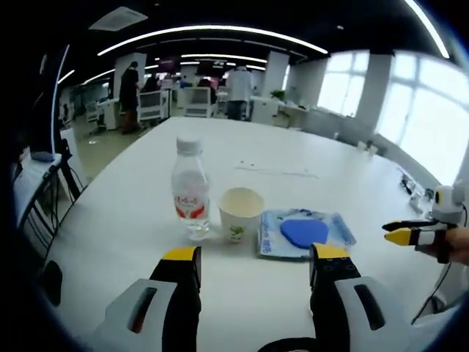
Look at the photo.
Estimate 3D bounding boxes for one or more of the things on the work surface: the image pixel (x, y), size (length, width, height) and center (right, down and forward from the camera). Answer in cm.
- paper cup: [241, 209], [6.6, 6.2, 8.1], [0.8, 7.3, 25.5] cm

